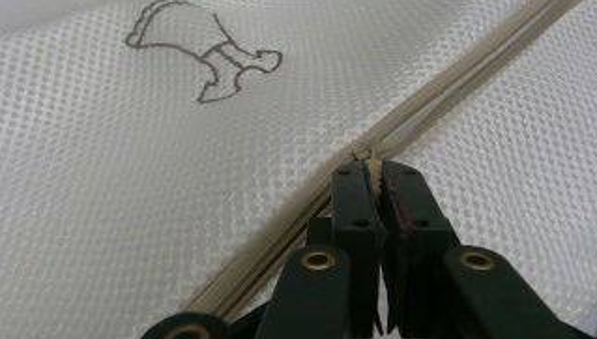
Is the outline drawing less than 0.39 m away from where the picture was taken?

yes

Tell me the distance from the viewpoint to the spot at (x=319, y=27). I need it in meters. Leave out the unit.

0.231

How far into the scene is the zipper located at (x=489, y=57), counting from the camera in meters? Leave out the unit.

0.173

